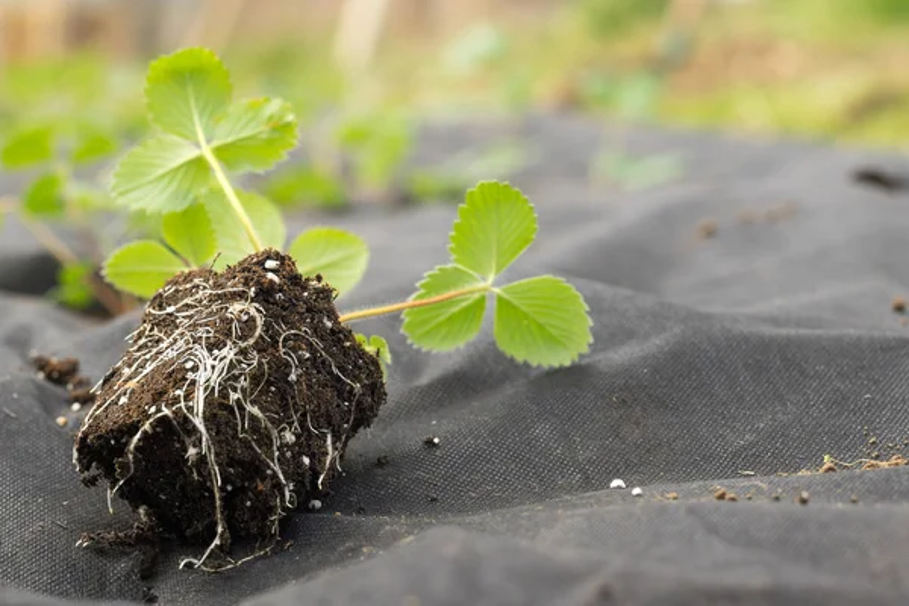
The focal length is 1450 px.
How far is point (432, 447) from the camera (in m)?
0.277
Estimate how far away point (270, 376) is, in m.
0.250
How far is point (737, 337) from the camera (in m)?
0.307
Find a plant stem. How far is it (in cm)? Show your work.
Position in the image: (412, 303)
Edges: (340, 318), (491, 287)
Size in the image = √((491 - 340)² + (318 - 287)²) = 154 px
True size ≈ 2.8 cm
Distance = focal length · true size / size in the image = 1450 · 2.8 / 154 = 26.4 cm
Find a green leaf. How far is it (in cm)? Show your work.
Position in the image: (491, 229)
Edges: (470, 270), (514, 188)
Size in the image = √((514 - 470)² + (270 - 188)²) = 93 px
True size ≈ 1.7 cm
Distance = focal length · true size / size in the image = 1450 · 1.7 / 93 = 26.5 cm
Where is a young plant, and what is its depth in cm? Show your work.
Position in the image: (270, 326)
Edges: (74, 458), (506, 185)
Size in the image = √((506 - 74)² + (458 - 185)²) = 511 px
True size ≈ 9.1 cm
Distance = focal length · true size / size in the image = 1450 · 9.1 / 511 = 25.8 cm
